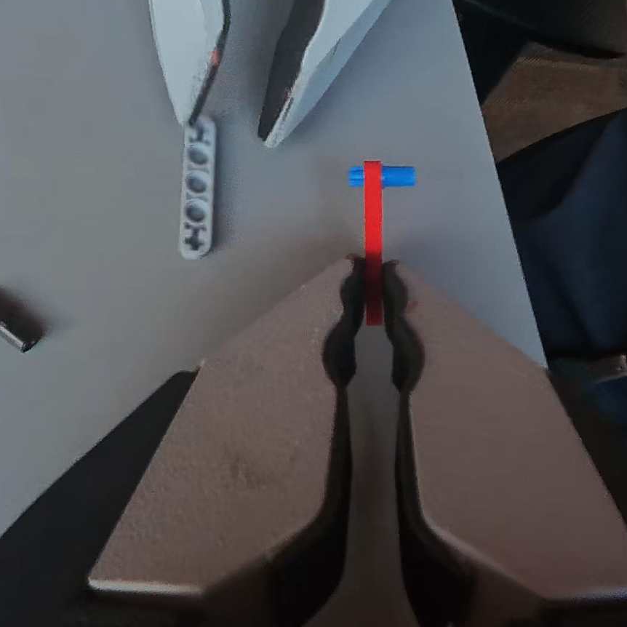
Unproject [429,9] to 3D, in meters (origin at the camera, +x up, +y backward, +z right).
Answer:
(0.105, -0.201, 0.042)

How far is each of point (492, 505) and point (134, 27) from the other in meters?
0.15

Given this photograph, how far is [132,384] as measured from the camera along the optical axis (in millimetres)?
141

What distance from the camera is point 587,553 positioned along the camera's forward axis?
64 millimetres

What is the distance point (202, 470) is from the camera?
8.1 centimetres

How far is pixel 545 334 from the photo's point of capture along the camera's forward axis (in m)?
0.22

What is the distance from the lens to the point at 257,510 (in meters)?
0.07

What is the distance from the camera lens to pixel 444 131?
0.19 metres

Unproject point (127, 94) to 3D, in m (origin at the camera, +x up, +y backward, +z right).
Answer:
(0.057, -0.160, -0.047)

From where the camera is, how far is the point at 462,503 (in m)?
0.07

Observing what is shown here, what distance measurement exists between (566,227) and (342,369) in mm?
158

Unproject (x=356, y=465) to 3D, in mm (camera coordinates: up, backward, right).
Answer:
(-40, -152, 12)

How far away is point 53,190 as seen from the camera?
0.485 ft

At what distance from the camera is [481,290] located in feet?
0.58
